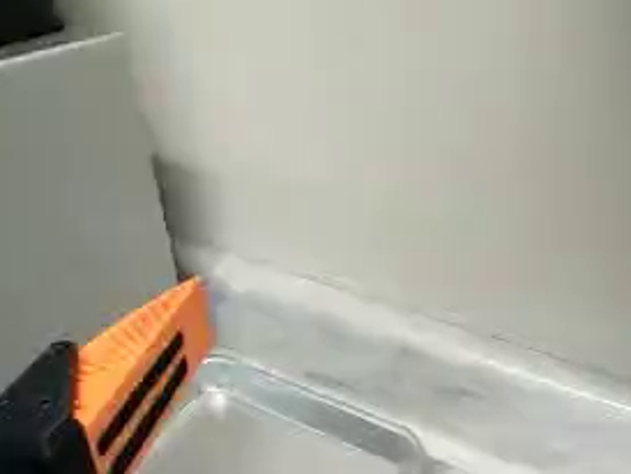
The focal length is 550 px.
Compute the depth of the point at <576, 433> in camera coordinates. Answer in mm. No need to be exact.
The point at <576, 433> has a depth from the camera of 398 millimeters.
Compute the depth of the point at <217, 194> in camera coordinates. Answer in mm. No need to be exact.
The point at <217, 194> has a depth from the camera of 527 millimeters.
Compute the depth of the point at <452, 406> in camera coordinates. Answer in mm. No need to be exact.
The point at <452, 406> has a depth from the camera of 452 millimeters.
Compute the depth of the point at <609, 201> in camera coordinates. Answer in mm. No need to be exact.
The point at <609, 201> has a depth from the camera of 325 millimeters.
Compute the depth of the point at <88, 180> in camera coordinates. Answer in mm. No need to be exact.
The point at <88, 180> has a depth from the camera of 398 millimeters.
Compute the depth of the point at <312, 81> in camera coordinates. Answer in mm. No need to be exact.
The point at <312, 81> has a depth from the camera of 408 millimeters.
How far is the point at <452, 406> to the point at <574, 272>, in mm? No need to be exact.
Taking depth into account, the point at <452, 406> and the point at <574, 272> are 156 millimeters apart.
